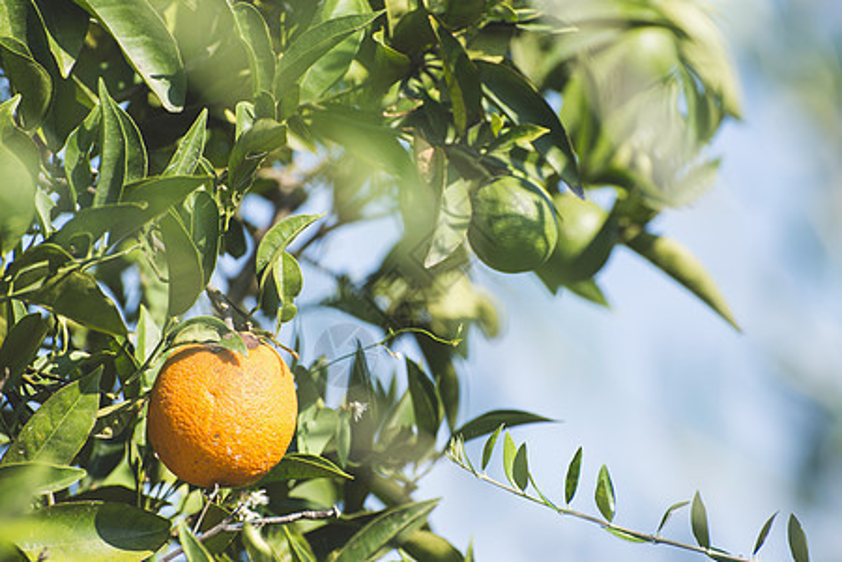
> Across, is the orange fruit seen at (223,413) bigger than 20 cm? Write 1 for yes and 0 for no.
0
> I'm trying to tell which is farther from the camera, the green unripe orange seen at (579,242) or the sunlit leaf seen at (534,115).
The green unripe orange.
